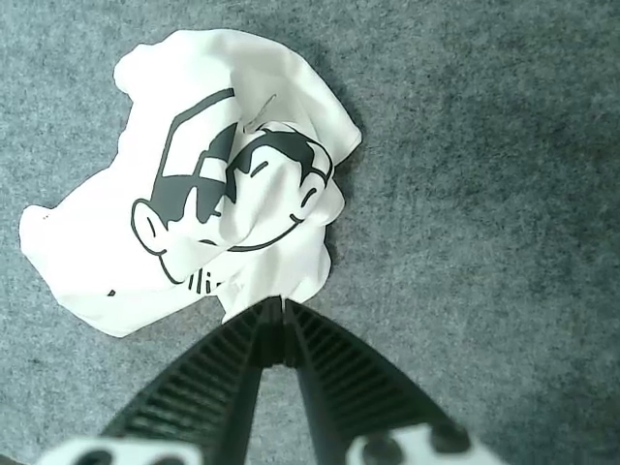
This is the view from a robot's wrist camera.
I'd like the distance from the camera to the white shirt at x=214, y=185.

about 7.0 inches

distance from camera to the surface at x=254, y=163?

about 7.3 inches

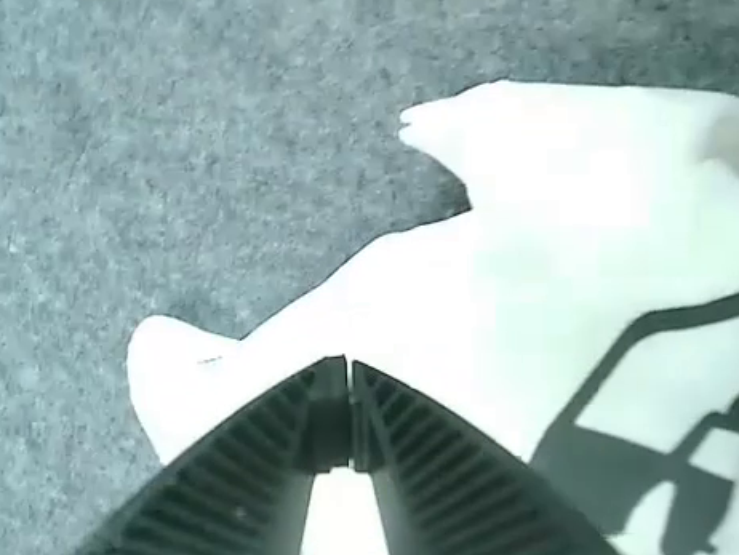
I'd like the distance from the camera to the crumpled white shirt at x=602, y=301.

about 5.3 inches

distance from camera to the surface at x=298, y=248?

about 9.3 inches

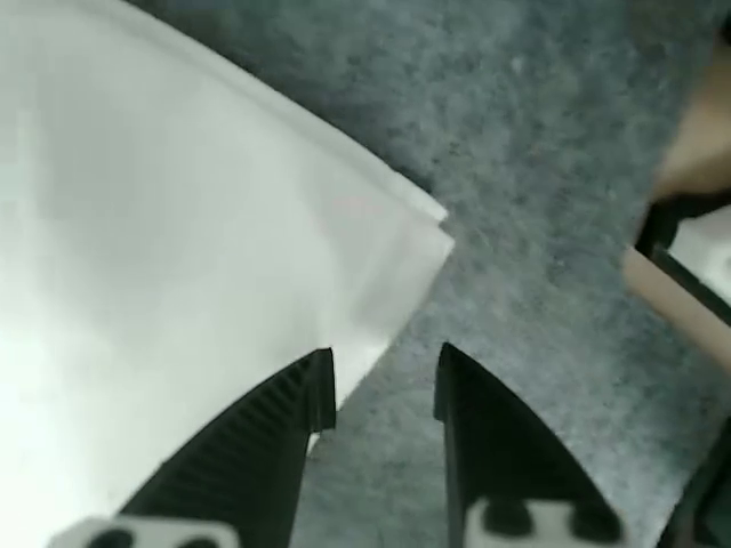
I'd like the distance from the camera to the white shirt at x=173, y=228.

about 5.3 inches

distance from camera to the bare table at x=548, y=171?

about 5.2 inches

